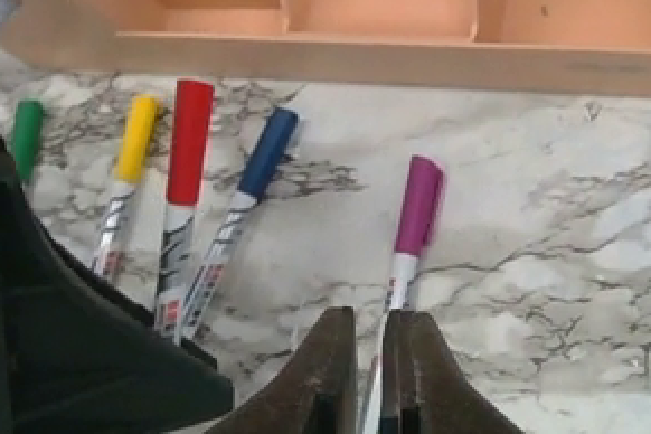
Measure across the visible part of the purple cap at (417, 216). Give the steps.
Real size ≈ 4.0 cm
Edges: (410, 254), (429, 160)
Size in pixels = √((429 - 410)² + (254 - 160)²) = 96 px
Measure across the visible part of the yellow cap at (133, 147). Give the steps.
Real size ≈ 4.0 cm
Edges: (125, 179), (148, 97)
Size in pixels = √((148 - 125)² + (179 - 97)²) = 85 px
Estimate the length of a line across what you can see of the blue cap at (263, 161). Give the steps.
Real size ≈ 4.0 cm
Edges: (249, 193), (287, 110)
Size in pixels = √((287 - 249)² + (193 - 110)²) = 91 px
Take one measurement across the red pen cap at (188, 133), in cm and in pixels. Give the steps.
Real size ≈ 4.1 cm
Edges: (179, 205), (196, 81)
Size in pixels = √((196 - 179)² + (205 - 81)²) = 125 px
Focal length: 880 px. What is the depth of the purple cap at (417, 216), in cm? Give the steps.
Depth = focal length · real size / size in pixels = 880 · 4.0 / 96 = 36.7 cm
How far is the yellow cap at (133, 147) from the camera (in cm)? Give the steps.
Depth = focal length · real size / size in pixels = 880 · 4.0 / 85 = 41.4 cm
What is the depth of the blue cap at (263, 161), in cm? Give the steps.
Depth = focal length · real size / size in pixels = 880 · 4.0 / 91 = 38.7 cm
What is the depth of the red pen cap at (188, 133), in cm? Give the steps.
Depth = focal length · real size / size in pixels = 880 · 4.1 / 125 = 28.9 cm
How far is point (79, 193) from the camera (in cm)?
41.7
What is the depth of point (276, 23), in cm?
40.0
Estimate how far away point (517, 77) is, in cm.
35.9
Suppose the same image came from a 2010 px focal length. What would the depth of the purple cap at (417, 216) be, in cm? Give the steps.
Depth = focal length · real size / size in pixels = 2010 · 4.0 / 96 = 83.8 cm
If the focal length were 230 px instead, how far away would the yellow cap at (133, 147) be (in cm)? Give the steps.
Depth = focal length · real size / size in pixels = 230 · 4.0 / 85 = 10.8 cm
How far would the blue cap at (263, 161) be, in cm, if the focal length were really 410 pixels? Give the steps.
Depth = focal length · real size / size in pixels = 410 · 4.0 / 91 = 18.0 cm
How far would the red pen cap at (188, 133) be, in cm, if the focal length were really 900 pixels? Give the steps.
Depth = focal length · real size / size in pixels = 900 · 4.1 / 125 = 29.5 cm
